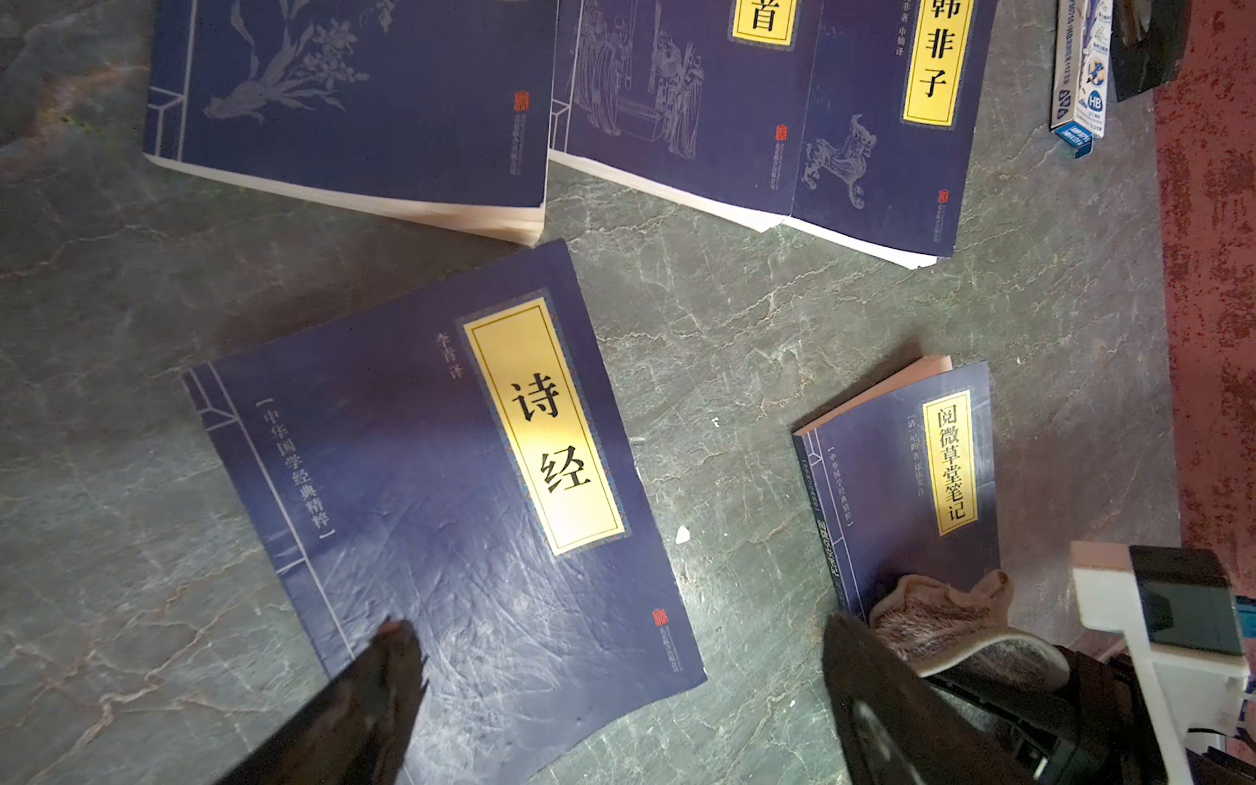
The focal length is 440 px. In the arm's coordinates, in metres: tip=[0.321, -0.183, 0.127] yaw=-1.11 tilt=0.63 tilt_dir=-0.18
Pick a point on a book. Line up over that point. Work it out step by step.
Book: at (420, 439)
Where the gripper would land: (541, 535)
Gap right in the picture ≈ -0.042 m
Gap up in the picture ≈ 0.035 m
Picture right, in the arm's axes = (cos(yaw), sin(yaw)) = (cos(-1.11), sin(-1.11)) = (0.445, -0.896)
Picture up, in the arm's axes = (-sin(yaw), cos(yaw)) = (0.896, 0.445)
Move = gap right × picture right + gap up × picture up = -0.042 × (0.445, -0.896) + 0.035 × (0.896, 0.445) = (0.013, 0.053) m
Goal = tip + move = (0.321, -0.183) + (0.013, 0.053) = (0.334, -0.130) m
Distance to move = √(0.013² + 0.053²) = 0.055 m
Lined up before moving (within 0.02 m)? 0.055 ≥ 0.02, so no
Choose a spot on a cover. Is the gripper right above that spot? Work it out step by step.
Cover: at (390, 99)
Where the gripper would land: (541, 535)
Gap right in the picture ≈ -0.053 m
Gap up in the picture ≈ 0.150 m
Picture right, in the arm's axes = (cos(yaw), sin(yaw)) = (cos(-1.11), sin(-1.11)) = (0.445, -0.896)
Picture up, in the arm's axes = (-sin(yaw), cos(yaw)) = (0.896, 0.445)
Move = gap right × picture right + gap up × picture up = -0.053 × (0.445, -0.896) + 0.150 × (0.896, 0.445) = (0.111, 0.114) m
Goal = tip + move = (0.321, -0.183) + (0.111, 0.114) = (0.432, -0.069) m
Distance to move = √(0.111² + 0.114²) = 0.159 m
Lined up (within 0.02 m)? 0.159 ≥ 0.02, so no
